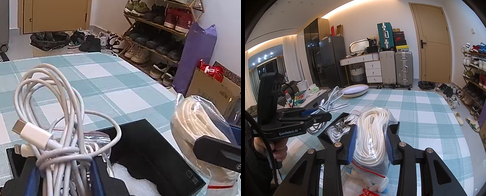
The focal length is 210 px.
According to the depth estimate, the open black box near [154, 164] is 25.7 cm from the camera.
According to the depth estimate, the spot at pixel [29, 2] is 197.7 cm from the camera.
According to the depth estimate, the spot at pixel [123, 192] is 8.9 cm from the camera.
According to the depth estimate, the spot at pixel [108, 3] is 231.9 cm from the camera.
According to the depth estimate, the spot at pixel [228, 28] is 133.0 cm from the camera.
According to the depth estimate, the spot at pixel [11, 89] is 38.5 cm from the camera.
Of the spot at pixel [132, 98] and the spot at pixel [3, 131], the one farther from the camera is the spot at pixel [132, 98].
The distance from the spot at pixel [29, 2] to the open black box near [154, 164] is 230.7 cm.
